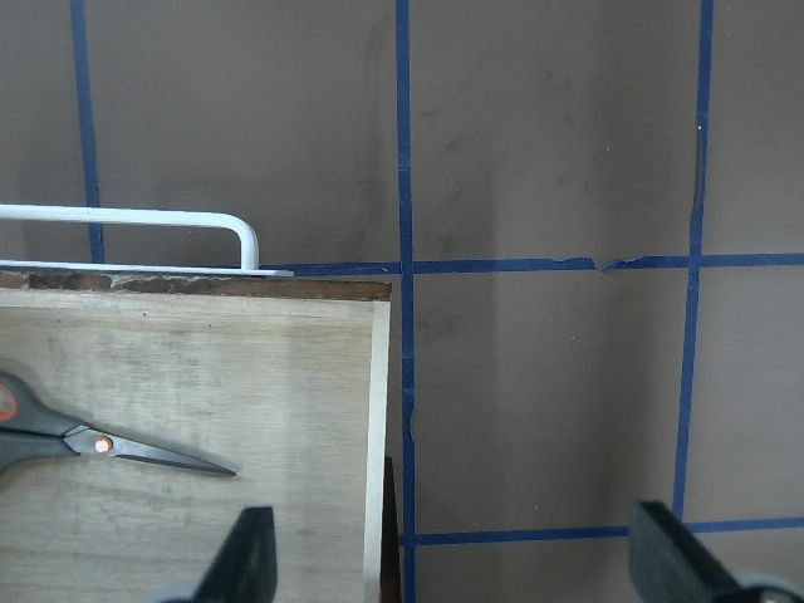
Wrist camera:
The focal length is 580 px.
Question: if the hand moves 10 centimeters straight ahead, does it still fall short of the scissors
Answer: Yes.

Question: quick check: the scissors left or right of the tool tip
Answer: Left.

